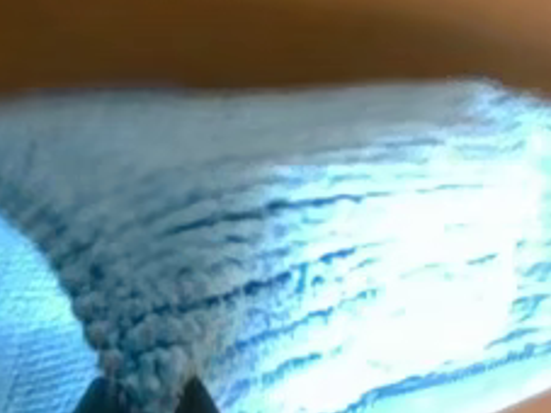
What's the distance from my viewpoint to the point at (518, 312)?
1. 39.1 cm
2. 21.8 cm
2.

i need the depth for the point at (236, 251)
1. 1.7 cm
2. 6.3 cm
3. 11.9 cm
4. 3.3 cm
3.

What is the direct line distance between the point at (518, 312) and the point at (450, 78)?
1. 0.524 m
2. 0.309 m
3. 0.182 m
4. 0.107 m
4.

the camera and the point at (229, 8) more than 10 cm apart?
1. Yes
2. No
1.

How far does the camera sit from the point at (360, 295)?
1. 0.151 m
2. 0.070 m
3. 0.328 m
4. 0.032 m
1.

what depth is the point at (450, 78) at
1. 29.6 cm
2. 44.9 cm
1.

